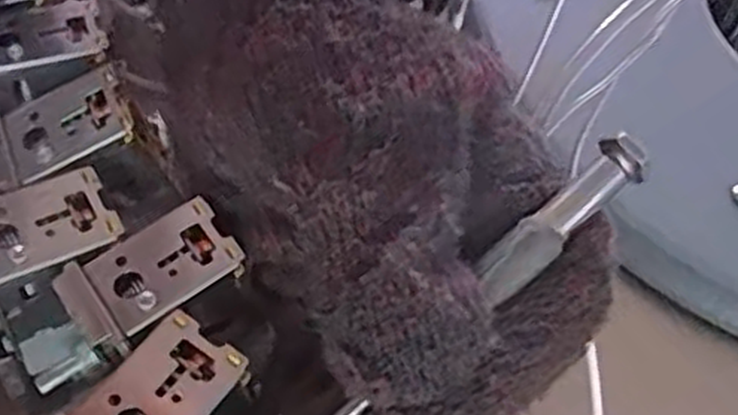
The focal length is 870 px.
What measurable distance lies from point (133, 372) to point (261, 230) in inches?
1.66

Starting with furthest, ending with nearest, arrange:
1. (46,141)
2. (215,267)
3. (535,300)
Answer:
(46,141), (215,267), (535,300)

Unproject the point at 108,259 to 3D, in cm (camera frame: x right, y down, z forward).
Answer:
(-5.8, 1.2, 18.9)

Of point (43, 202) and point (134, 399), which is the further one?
point (43, 202)

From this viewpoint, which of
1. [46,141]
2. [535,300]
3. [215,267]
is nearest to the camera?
[535,300]

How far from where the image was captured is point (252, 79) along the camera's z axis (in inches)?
6.97

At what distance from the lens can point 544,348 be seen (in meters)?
0.15

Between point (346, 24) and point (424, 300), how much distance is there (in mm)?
63

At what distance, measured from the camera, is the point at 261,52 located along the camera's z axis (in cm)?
17.8

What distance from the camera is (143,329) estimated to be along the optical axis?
0.18 metres

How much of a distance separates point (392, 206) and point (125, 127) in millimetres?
85

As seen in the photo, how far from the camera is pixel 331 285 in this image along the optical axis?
160 millimetres

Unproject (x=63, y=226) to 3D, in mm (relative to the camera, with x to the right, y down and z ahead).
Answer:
(-69, 4, 192)

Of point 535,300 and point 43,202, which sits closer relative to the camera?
point 535,300

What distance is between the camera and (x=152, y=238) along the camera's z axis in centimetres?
19.3

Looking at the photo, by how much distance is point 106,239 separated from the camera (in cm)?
19.3

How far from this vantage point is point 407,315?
0.464 feet

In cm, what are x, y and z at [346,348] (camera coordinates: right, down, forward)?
(-0.4, 2.4, 14.6)

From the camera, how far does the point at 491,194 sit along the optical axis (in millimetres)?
166

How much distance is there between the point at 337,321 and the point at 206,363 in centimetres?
4.0
